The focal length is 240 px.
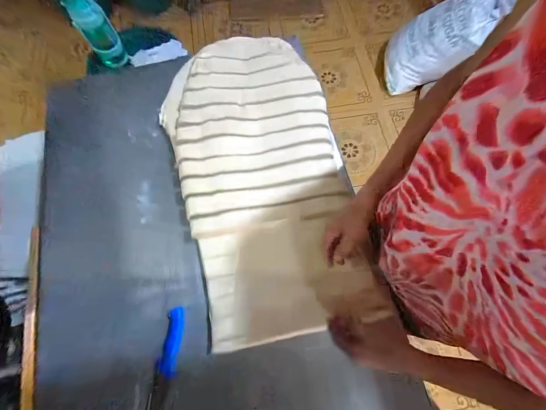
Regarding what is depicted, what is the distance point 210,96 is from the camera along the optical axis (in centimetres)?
66.1

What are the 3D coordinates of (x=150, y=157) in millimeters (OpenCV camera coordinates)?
(-340, -132, 674)

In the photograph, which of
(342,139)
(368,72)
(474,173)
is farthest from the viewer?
(368,72)

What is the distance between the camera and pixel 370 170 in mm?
1490

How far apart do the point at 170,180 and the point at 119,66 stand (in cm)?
83.7

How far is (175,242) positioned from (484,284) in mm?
608

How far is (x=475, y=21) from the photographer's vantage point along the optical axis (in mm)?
1177

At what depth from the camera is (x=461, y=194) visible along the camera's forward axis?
27.8 cm

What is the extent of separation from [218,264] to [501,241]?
1.636ft

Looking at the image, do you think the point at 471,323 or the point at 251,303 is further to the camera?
the point at 251,303

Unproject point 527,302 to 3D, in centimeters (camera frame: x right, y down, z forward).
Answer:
(26.4, 10.1, 25.3)

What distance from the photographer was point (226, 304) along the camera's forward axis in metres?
0.547

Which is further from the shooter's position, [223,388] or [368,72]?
[368,72]

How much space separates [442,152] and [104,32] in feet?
4.199

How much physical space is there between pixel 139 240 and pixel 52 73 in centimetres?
193.9

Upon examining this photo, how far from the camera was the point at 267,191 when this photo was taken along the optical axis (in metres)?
0.594

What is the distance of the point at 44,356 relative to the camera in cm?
56.3

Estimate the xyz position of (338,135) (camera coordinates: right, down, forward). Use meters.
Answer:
(0.417, -0.445, 1.569)

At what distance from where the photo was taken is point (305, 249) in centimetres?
58.0

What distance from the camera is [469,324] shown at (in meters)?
0.359

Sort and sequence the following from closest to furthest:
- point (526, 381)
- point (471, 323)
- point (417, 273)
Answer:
1. point (526, 381)
2. point (471, 323)
3. point (417, 273)

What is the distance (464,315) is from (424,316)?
0.136 meters

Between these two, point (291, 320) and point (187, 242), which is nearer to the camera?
point (291, 320)
